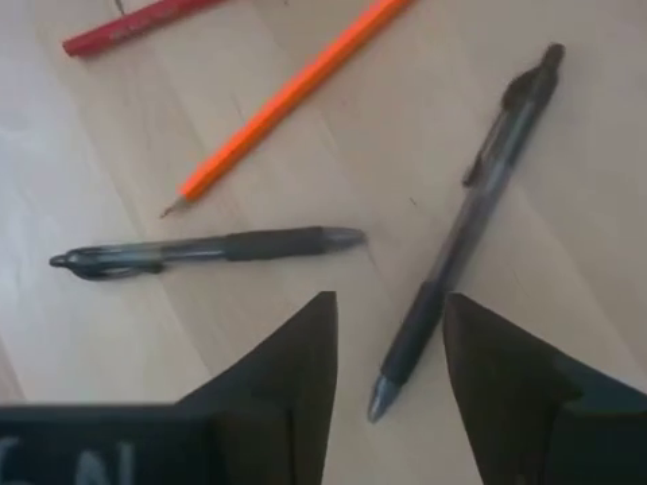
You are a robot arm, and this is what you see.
**Give me the depth of point column 603, row 317.
A. 134 mm B. 554 mm C. 345 mm D. 215 mm**
A

**What's the spatial distance between point column 181, row 77 and the pen at column 468, row 221?
A. 131 mm B. 76 mm**
A

**distance from camera to point column 476, row 271?
A. 323 mm B. 67 mm C. 147 mm**
C

**Along the viewing direction, how far away is the pen at column 468, row 221?
A. 87 mm B. 144 mm C. 391 mm D. 237 mm**
B

